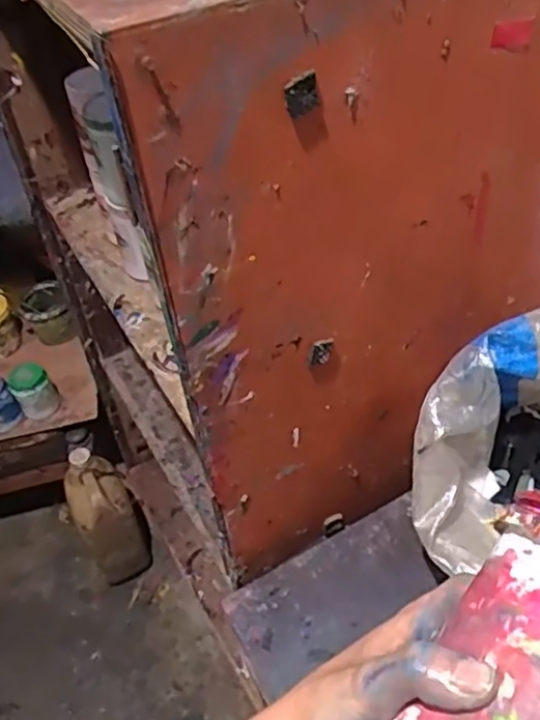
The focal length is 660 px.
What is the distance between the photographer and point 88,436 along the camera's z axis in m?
1.69

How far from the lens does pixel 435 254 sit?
0.67 meters

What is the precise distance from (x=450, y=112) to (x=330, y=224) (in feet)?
0.47

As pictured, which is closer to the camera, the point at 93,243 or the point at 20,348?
the point at 93,243

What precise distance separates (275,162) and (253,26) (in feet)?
0.34

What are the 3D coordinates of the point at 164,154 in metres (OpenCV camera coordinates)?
(-0.072, -0.140, 0.448)

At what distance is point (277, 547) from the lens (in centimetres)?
85.8

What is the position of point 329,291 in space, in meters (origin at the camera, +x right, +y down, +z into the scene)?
(0.055, -0.064, 0.614)

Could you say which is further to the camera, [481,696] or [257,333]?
[257,333]

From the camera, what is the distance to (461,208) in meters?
0.65

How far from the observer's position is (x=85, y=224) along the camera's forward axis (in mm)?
1213

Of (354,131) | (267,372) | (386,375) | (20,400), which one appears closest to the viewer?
(354,131)

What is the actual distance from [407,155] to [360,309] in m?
0.16

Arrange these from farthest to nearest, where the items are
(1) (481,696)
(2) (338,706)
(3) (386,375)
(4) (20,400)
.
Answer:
(4) (20,400) > (3) (386,375) > (2) (338,706) > (1) (481,696)

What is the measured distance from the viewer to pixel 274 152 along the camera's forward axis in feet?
1.62

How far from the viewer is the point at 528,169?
66.2cm

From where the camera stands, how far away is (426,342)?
0.74 m

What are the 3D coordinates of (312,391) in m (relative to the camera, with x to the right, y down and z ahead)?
(0.045, 0.032, 0.691)

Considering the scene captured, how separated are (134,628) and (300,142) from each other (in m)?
1.47

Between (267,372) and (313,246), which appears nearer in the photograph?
(313,246)

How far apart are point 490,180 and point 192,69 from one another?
13.79 inches

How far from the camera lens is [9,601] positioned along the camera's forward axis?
1.74 meters

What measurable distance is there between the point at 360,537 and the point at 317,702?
0.52m
